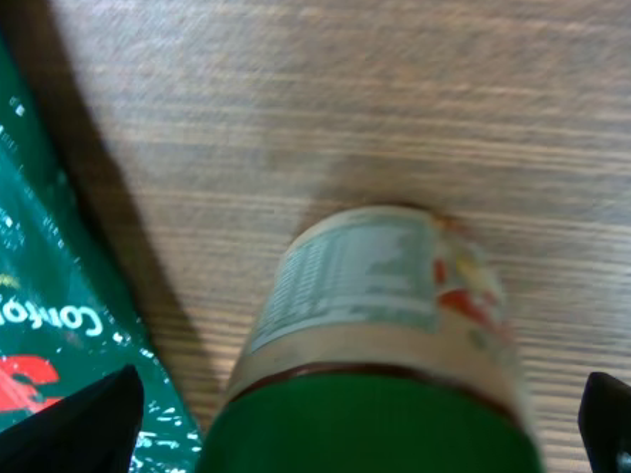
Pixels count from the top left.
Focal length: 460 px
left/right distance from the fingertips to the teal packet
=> 10.5 cm left
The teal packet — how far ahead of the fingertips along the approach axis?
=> about 4.5 cm
